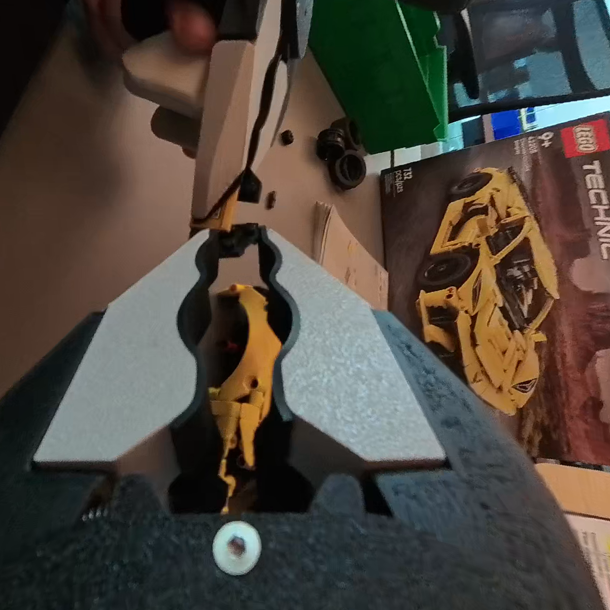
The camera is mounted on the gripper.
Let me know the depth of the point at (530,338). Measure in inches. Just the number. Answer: 19.6
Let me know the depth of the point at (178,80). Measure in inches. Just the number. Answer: 5.5
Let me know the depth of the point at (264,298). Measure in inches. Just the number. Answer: 9.9
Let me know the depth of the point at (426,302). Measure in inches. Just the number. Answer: 21.7
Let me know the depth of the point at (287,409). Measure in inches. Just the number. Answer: 2.9
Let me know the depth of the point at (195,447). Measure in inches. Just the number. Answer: 3.0
